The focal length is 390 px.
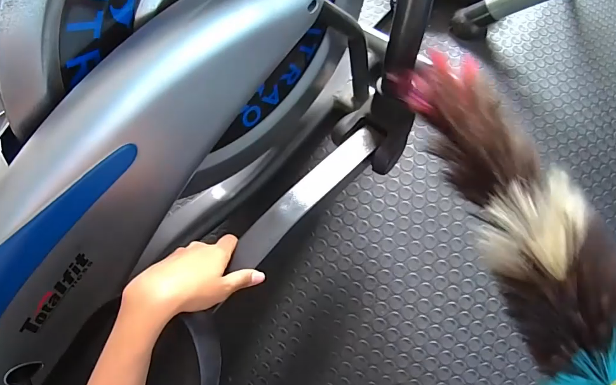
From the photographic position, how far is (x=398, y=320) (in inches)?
19.85

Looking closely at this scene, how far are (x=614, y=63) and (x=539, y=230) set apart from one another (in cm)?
56.9

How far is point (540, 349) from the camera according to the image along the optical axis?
0.850 feet

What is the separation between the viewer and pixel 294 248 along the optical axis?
568mm

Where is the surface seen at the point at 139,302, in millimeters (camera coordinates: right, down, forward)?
(-119, 76, 251)

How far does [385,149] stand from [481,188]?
134 millimetres

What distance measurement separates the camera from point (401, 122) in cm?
41.4

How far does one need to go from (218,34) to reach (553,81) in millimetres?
564

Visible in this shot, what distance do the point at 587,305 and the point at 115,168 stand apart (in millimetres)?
396

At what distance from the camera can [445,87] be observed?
0.31 metres

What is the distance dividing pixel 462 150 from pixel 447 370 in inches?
12.86

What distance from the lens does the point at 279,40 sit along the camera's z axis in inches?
13.84

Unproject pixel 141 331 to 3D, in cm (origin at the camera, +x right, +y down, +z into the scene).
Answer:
(-11.7, 9.4, 24.3)

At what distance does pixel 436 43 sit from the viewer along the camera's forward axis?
2.087ft

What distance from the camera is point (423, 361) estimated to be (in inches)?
18.83

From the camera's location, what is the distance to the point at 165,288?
0.26 meters

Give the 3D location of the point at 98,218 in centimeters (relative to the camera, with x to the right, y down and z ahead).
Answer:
(-18.9, 1.9, 31.9)
